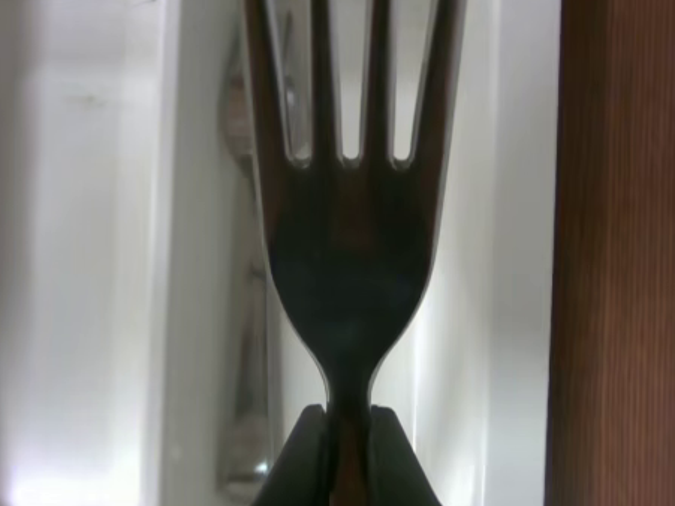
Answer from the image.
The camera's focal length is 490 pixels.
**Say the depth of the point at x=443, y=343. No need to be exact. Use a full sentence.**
Relative to the camera, the point at x=443, y=343 sits at a depth of 19 centimeters.

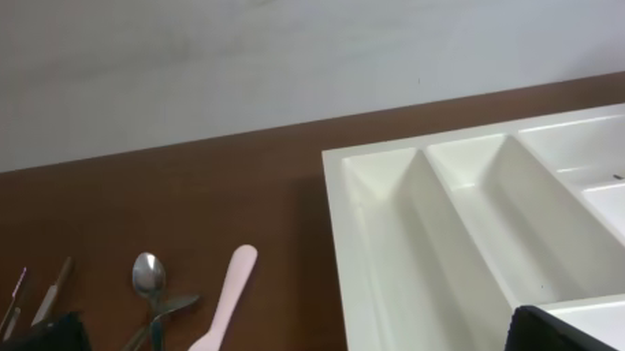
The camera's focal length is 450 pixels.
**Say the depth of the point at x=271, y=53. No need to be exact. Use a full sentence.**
Relative to the camera, the point at x=271, y=53 sits at a depth of 58 centimeters.

